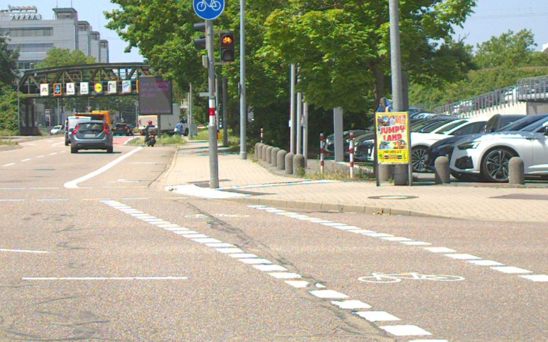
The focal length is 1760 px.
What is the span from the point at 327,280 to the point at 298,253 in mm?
2796

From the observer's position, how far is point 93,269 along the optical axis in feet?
51.9

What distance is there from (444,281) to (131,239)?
5.62 meters

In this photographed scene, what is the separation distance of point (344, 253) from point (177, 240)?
110 inches

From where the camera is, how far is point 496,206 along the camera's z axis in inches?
989

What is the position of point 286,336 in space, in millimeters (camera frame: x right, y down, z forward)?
(78, 1065, 11460)

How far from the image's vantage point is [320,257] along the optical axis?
675 inches

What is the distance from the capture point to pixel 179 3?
64449 mm

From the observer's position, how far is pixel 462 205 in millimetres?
25125

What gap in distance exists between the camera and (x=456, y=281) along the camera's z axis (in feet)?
48.4

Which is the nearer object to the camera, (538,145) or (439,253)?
(439,253)

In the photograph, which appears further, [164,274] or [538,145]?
[538,145]

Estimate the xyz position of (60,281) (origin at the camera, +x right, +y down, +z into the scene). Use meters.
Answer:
(-1.80, 0.92, 14.80)

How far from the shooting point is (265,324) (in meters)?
11.9

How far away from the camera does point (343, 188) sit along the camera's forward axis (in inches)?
1164

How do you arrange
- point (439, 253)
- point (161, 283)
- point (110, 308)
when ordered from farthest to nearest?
point (439, 253)
point (161, 283)
point (110, 308)

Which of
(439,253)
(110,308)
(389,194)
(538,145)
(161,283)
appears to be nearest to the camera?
(110,308)

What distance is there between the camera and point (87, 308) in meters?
12.9

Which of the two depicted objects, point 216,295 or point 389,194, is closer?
point 216,295

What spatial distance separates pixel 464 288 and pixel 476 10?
1881cm

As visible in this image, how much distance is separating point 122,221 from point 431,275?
856 cm

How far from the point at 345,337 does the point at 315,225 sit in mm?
10265

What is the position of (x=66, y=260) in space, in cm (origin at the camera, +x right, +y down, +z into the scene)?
(-198, 84, 1674)
